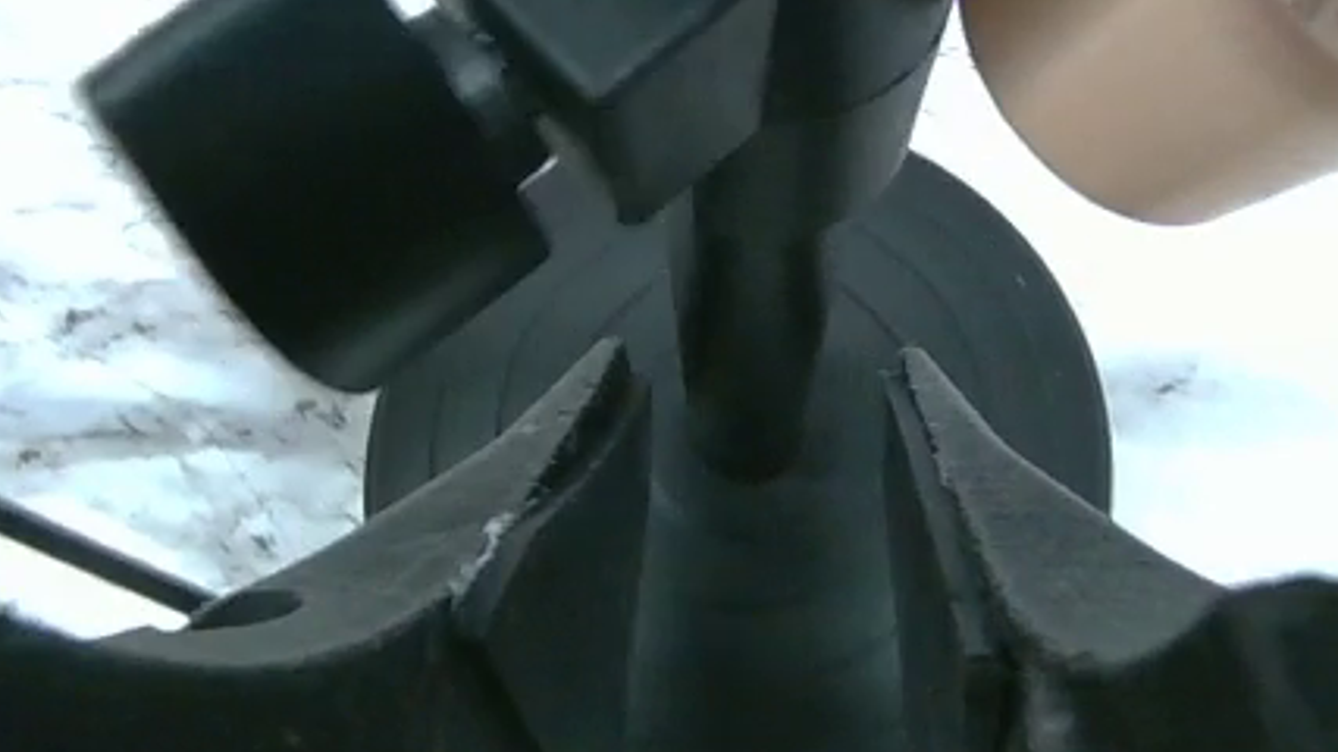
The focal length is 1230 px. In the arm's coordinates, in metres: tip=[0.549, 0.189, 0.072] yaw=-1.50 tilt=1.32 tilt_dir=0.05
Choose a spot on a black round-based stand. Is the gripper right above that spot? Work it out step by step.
Black round-based stand: pixel (741, 493)
Where the gripper would land: (763, 380)
Gap right in the image ≈ -0.002 m
Gap up in the image ≈ -0.006 m
Image right, in the arm's axes = (cos(yaw), sin(yaw)) = (cos(-1.50), sin(-1.50)) = (0.071, -0.997)
Image up, in the arm's axes = (-sin(yaw), cos(yaw)) = (0.997, 0.071)
Move = gap right * image right + gap up * image up = -0.002 * (0.071, -0.997) + (-0.006) * (0.997, 0.071) = (-0.006, 0.002) m
Target = tip + move = (0.549, 0.189) + (-0.006, 0.002) = (0.543, 0.191) m
Distance to move = sqrt((-0.006)^2 + 0.002^2) = 0.006 m
Lined up (within 0.02 m)? 0.006 < 0.02, so yes
